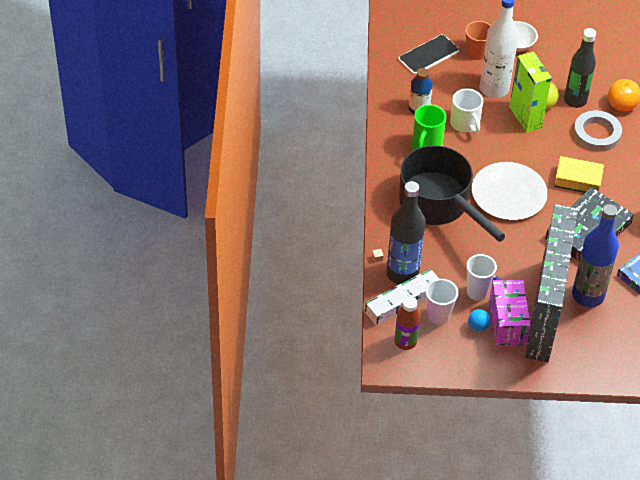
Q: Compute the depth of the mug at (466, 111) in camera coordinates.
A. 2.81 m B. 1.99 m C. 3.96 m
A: C.
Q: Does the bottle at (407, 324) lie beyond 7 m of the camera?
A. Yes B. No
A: B.
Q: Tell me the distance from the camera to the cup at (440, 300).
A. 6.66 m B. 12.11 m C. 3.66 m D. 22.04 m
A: C.
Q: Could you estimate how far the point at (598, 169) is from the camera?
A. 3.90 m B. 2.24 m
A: A.
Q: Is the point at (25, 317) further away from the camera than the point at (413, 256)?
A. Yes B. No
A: A.
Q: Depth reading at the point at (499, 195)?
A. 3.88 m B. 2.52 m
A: A.
